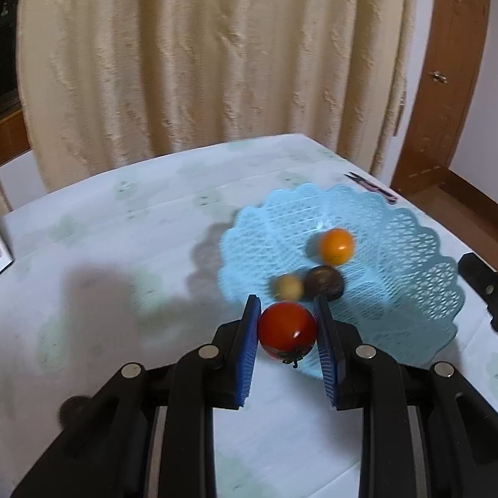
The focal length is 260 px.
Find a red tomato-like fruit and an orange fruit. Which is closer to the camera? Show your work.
Red tomato-like fruit: at (285, 327), depth ≈ 10.4 cm
Orange fruit: at (337, 244), depth ≈ 25.2 cm
Depths: 10.4 < 25.2
Answer: red tomato-like fruit
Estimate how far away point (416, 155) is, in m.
1.516
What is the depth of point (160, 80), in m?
0.432
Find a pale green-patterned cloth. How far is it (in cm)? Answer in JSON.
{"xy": [110, 282], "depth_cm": 22.3}
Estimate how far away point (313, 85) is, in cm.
69.4
